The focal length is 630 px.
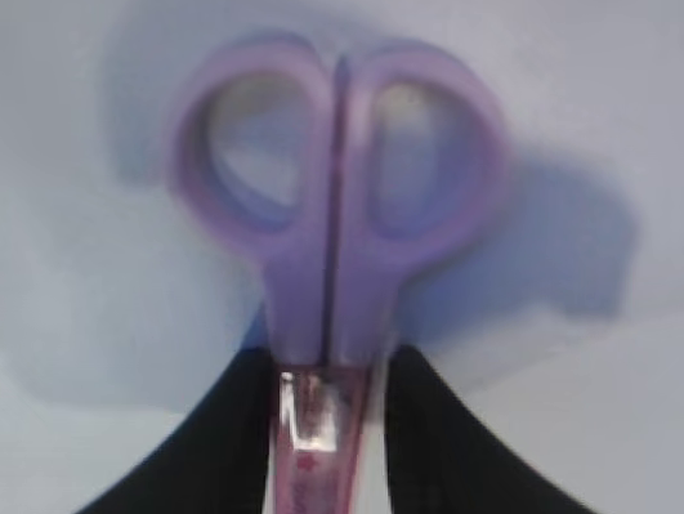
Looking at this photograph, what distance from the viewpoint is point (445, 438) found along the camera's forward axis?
0.088 m

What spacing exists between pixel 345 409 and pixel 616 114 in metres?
0.066

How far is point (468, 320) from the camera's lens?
0.111 metres

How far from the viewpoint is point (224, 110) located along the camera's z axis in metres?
0.093

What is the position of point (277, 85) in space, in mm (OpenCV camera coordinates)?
(-9, -25, 92)

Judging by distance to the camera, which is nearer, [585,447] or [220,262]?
[220,262]

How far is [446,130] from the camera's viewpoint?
0.313 feet

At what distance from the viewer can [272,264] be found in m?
0.103

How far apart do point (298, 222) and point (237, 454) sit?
0.116 ft

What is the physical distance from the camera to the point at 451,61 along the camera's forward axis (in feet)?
0.292

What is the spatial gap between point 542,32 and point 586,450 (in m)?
0.080

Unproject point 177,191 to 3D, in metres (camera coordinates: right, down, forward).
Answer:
(-0.026, -0.010, 0.097)

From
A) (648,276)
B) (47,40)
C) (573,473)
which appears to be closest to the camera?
(47,40)

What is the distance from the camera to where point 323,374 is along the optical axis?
11.2cm

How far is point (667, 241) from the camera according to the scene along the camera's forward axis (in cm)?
10.4

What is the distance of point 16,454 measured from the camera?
0.411 ft

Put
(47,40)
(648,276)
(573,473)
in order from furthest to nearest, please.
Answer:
(573,473) → (648,276) → (47,40)

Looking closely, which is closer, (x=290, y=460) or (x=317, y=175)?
(x=317, y=175)

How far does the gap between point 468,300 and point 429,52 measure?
0.140 ft

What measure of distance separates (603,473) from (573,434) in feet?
0.041

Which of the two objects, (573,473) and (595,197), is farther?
(573,473)

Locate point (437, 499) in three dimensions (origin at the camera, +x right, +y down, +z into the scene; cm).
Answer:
(1.2, 3.0, 8.2)
